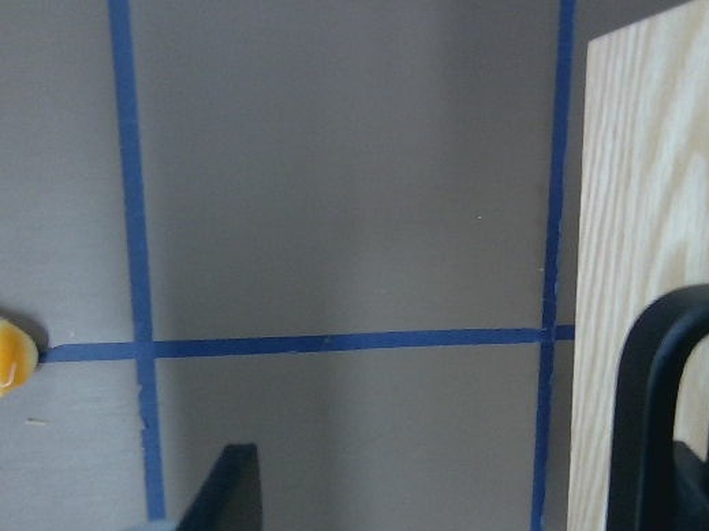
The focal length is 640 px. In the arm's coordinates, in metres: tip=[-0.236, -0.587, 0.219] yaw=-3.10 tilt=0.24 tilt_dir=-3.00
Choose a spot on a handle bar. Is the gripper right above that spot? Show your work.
Handle bar: pixel (646, 442)
Spot straight below the gripper: (341, 304)
Error right in the image ≈ 0.031 m
Error up in the image ≈ 0.015 m (measured parallel to the ground, though from here the point appears below the landing spot)
Image right, in the arm's axes = (cos(yaw), sin(yaw)) = (cos(-3.10), sin(-3.10)) = (-0.999, -0.042)
Image up, in the arm's axes = (-sin(yaw), cos(yaw)) = (0.042, -0.999)
Move = error right × image right + error up × image up = 0.031 × (-0.999, -0.042) + 0.015 × (0.042, -0.999) = (-0.030, -0.016) m
New position = tip + move = (-0.236, -0.587) + (-0.030, -0.016) = (-0.266, -0.603) m
Distance to move = √((-0.030)² + (-0.016)²) = 0.034 m
Lined up (within 0.02 m)? 0.034 ≥ 0.02, so no
